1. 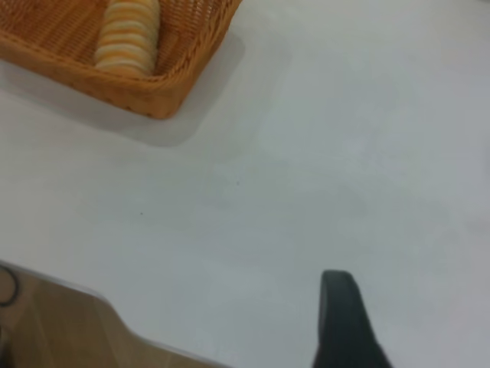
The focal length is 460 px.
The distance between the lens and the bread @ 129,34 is 51.3 cm.
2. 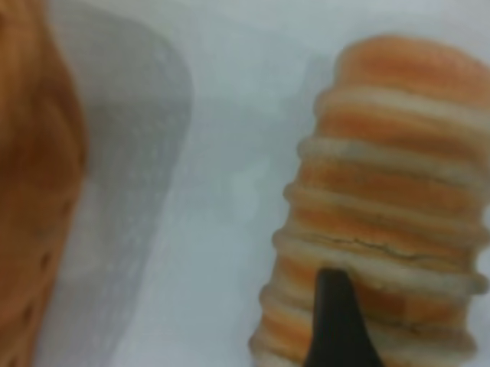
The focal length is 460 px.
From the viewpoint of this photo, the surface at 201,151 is 16.7 cm away.
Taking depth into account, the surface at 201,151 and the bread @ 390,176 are 6.9 cm apart.
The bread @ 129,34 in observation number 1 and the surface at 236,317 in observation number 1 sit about 32.2 cm from each other.
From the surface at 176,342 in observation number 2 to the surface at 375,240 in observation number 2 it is 8.1 cm.
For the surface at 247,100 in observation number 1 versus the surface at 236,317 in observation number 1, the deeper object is the surface at 247,100 in observation number 1.
